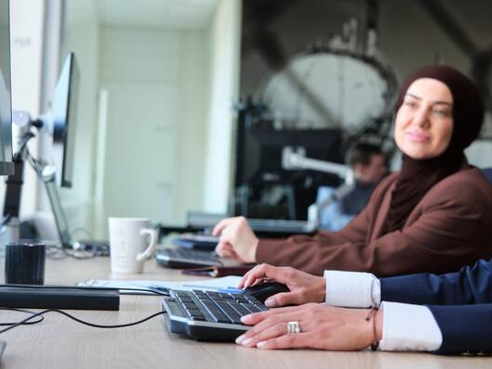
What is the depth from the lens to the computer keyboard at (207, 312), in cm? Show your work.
Opposite edges: (162, 302), (265, 309)
True size parallel to the image plane ≈ 13.1 cm
Size in the image = √((265 - 162)² + (309 - 302)²) = 103 px
Focal length ≈ 850 px
Distance from the camera = focal length · true size / size in the image = 850 · 13.1 / 103 = 108.1 cm
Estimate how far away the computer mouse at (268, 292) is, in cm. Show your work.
Opposite edges: (243, 292), (289, 289)
True size parallel to the image plane ≈ 7.3 cm
Size in the image = √((289 - 243)² + (292 - 289)²) = 46 px
Distance from the camera = focal length · true size / size in the image = 850 · 7.3 / 46 = 134.9 cm
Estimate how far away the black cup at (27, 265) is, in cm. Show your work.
Opposite edges: (25, 241), (25, 285)
True size parallel to the image plane ≈ 8.0 cm
Size in the image = 285 - 241 = 44 px
Distance from the camera = focal length · true size / size in the image = 850 · 8.0 / 44 = 154.5 cm
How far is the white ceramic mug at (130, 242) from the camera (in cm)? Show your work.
Opposite edges: (132, 217), (132, 274)
True size parallel to the image plane ≈ 12.2 cm
Size in the image = 274 - 217 = 57 px
Distance from the camera = focal length · true size / size in the image = 850 · 12.2 / 57 = 181.9 cm
